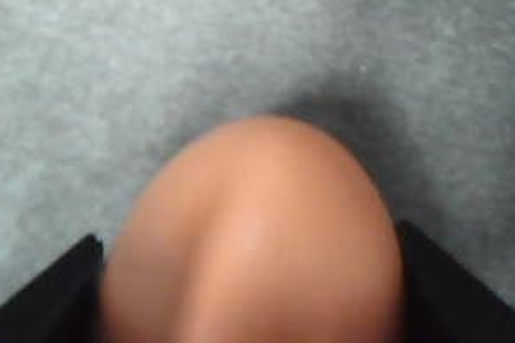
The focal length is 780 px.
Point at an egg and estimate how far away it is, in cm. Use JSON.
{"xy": [250, 293], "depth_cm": 8.9}
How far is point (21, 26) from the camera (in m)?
0.146
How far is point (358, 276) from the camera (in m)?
0.094
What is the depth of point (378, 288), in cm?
9.6
